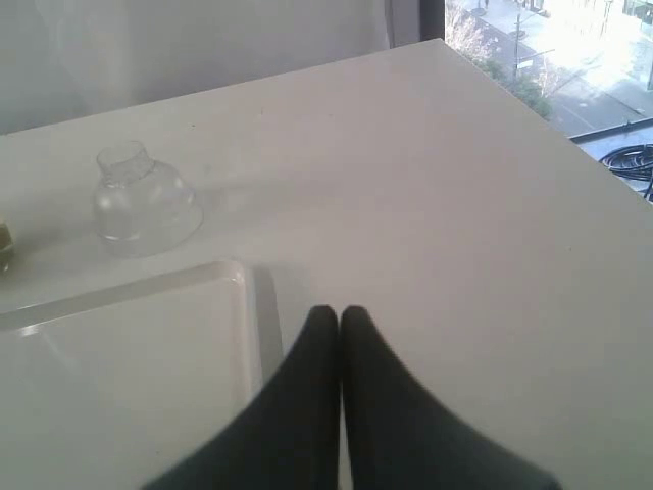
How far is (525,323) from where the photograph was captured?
31.1 cm

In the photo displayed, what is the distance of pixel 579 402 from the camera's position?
26.6 centimetres

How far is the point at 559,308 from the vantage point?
1.038 feet

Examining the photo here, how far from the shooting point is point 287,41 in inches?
29.29

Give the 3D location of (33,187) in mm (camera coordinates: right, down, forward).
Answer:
(-320, -37, 556)

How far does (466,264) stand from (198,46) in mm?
539

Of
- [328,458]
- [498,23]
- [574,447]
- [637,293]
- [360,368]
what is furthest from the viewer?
[498,23]

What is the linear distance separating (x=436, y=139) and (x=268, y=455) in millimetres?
473

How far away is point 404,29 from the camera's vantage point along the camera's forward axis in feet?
2.574

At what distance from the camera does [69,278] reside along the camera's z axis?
0.416 metres

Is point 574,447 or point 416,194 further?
point 416,194

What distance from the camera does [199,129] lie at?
0.614m

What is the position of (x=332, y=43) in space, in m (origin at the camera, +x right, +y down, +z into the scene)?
(0.010, -0.268, 0.759)

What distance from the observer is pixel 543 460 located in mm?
245

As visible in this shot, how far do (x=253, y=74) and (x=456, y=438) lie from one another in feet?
2.455

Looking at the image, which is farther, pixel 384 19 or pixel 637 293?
pixel 384 19

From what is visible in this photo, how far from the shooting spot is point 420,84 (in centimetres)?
62.6

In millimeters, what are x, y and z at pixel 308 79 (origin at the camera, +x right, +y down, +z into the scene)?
(-23, -195, 692)

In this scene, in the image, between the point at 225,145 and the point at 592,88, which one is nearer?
the point at 225,145

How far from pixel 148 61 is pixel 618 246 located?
0.636m

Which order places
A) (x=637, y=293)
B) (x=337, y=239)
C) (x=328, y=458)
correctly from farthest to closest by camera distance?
(x=337, y=239), (x=637, y=293), (x=328, y=458)

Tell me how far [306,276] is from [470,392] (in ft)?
0.474

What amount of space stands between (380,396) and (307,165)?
1.423ft
